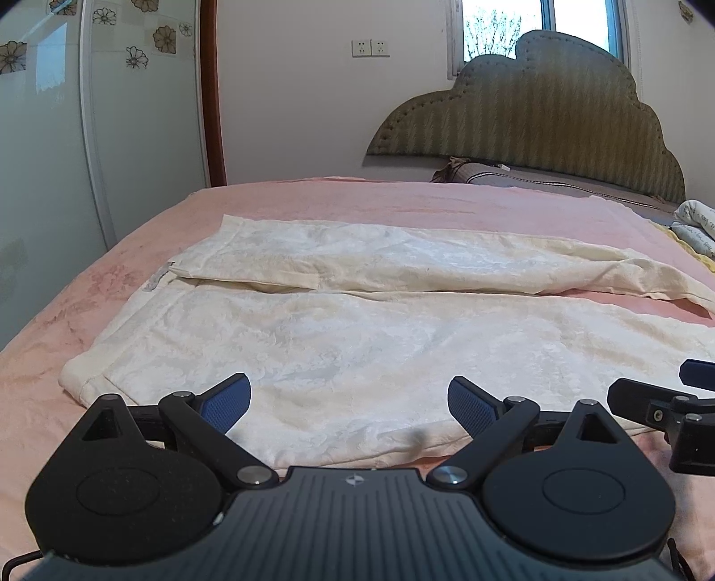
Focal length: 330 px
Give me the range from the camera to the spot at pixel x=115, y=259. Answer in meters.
0.411 m
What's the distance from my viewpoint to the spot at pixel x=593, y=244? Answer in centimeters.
43.8 cm
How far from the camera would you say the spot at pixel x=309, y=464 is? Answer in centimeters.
17.4 cm
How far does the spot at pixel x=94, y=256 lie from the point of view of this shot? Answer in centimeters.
76.3 cm
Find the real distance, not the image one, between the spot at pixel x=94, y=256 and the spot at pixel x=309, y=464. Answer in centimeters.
98.0 cm
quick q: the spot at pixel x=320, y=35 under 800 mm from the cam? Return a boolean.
false
